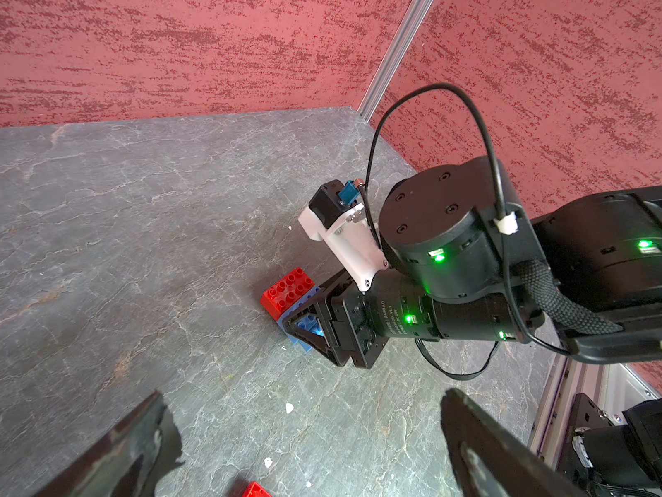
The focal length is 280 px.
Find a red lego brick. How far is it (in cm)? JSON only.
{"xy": [296, 283], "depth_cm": 34.5}
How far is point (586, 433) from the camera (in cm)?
39.0
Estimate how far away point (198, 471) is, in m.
0.240
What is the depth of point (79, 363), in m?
0.252
